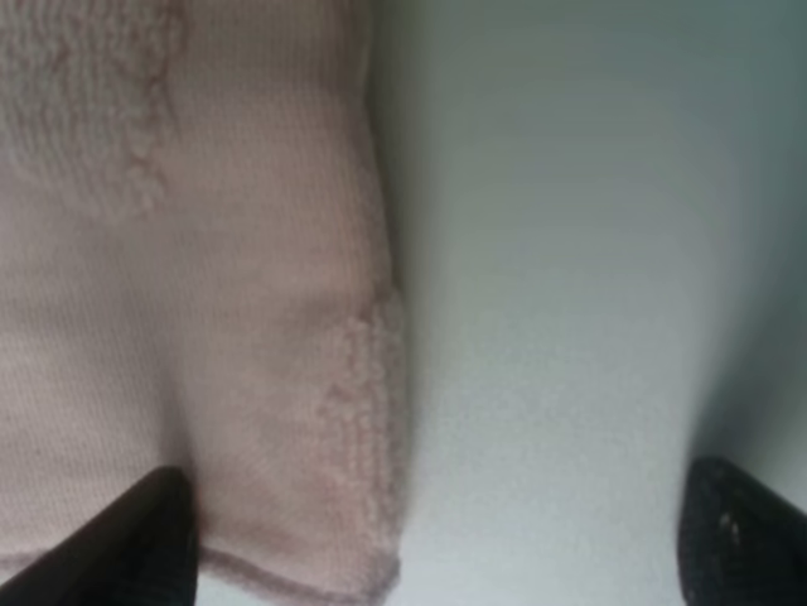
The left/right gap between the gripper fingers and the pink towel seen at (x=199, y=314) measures 0.033 meters left.
